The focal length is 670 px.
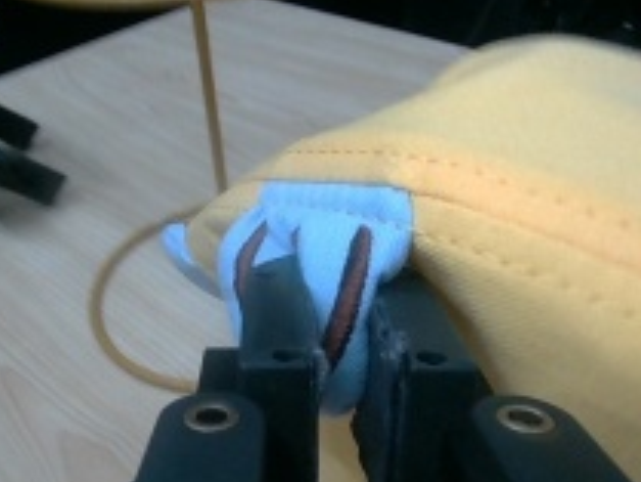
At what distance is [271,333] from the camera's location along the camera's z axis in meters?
0.083

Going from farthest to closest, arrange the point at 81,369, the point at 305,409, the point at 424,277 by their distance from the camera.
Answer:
the point at 81,369
the point at 424,277
the point at 305,409

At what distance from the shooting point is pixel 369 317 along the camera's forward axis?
95 millimetres

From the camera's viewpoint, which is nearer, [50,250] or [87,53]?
[50,250]

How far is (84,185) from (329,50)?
0.920 feet

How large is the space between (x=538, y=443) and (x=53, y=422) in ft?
0.894

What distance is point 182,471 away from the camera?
0.060 meters

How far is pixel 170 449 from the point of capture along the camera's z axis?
6.3 cm

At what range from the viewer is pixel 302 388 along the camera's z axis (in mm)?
76

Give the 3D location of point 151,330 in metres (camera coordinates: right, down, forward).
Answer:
(-0.088, 0.046, 0.337)

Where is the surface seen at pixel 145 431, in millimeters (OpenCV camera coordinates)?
(-78, 85, 286)

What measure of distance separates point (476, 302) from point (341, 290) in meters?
0.019

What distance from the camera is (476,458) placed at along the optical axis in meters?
0.070

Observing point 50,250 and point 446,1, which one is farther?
point 446,1

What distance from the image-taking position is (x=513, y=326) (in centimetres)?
9.7

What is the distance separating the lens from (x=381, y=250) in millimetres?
98

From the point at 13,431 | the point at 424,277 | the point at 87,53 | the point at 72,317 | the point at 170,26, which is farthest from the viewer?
the point at 170,26

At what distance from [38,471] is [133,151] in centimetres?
27.8

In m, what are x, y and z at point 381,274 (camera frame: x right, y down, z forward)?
(0.009, 0.005, 0.097)

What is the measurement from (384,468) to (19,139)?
1.596 ft

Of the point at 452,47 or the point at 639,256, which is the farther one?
the point at 452,47

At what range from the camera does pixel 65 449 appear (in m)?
0.278

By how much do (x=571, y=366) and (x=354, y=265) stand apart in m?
0.034
